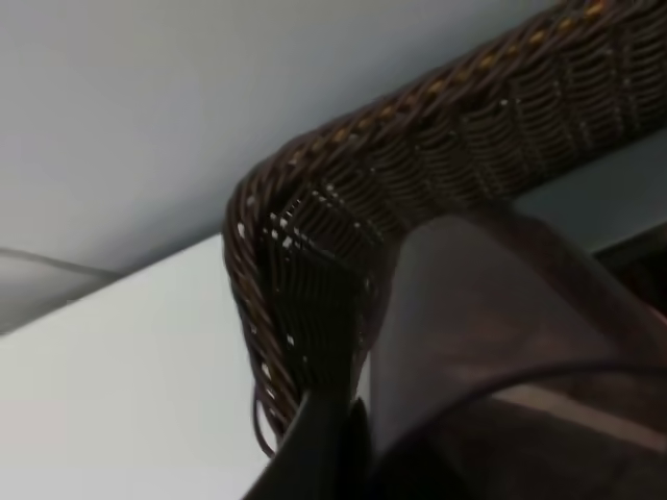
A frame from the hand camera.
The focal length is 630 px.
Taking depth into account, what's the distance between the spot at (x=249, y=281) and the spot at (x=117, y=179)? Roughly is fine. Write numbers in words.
twelve centimetres
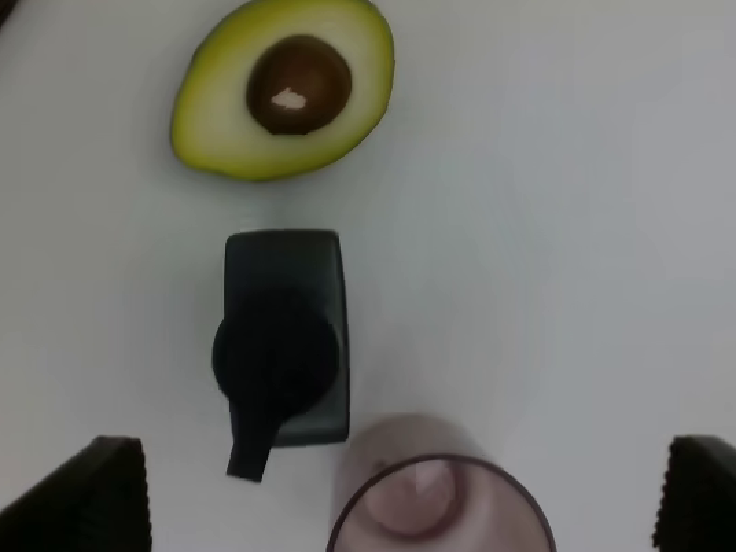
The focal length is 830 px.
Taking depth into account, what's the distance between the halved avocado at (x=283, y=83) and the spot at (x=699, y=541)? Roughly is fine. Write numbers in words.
twenty-two centimetres
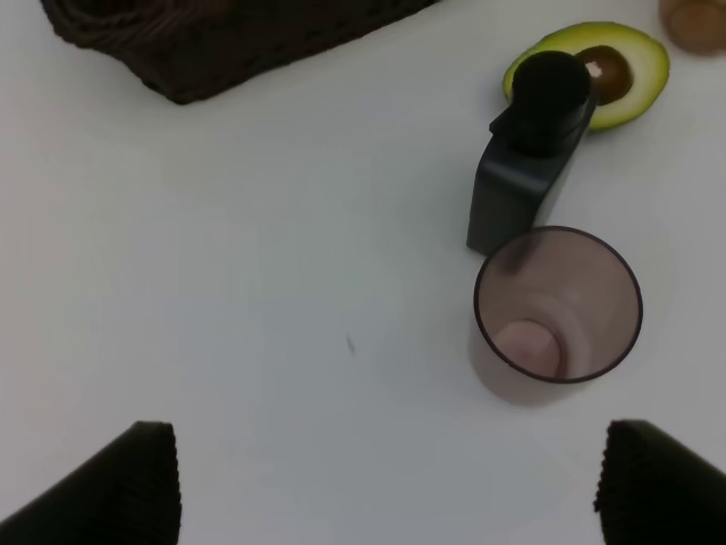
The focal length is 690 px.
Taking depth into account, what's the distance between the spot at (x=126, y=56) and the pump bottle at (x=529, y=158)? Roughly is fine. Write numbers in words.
twenty-two centimetres
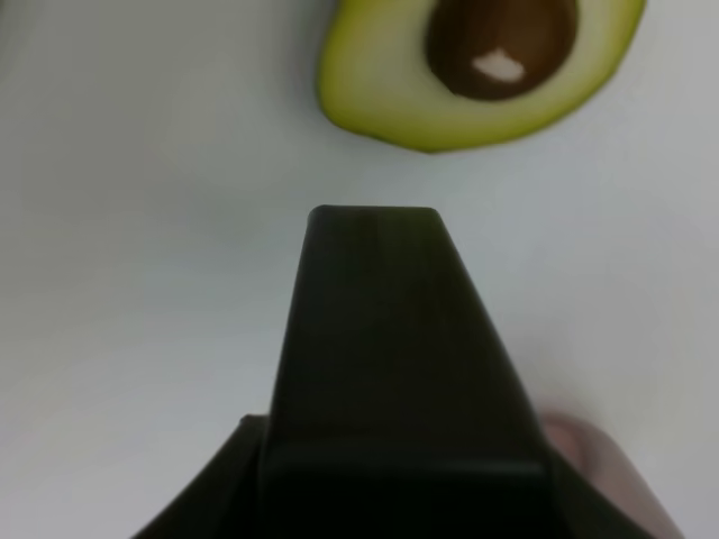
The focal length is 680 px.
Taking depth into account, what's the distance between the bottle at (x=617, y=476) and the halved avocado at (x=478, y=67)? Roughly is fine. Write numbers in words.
sixteen centimetres
